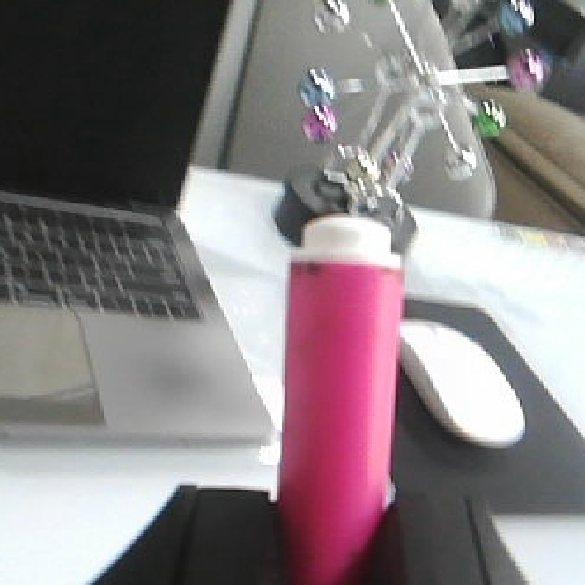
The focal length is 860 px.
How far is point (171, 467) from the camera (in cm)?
39.0
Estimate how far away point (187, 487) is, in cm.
11.2
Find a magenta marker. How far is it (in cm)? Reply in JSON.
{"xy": [348, 277], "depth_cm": 10.1}
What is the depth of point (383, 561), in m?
0.104
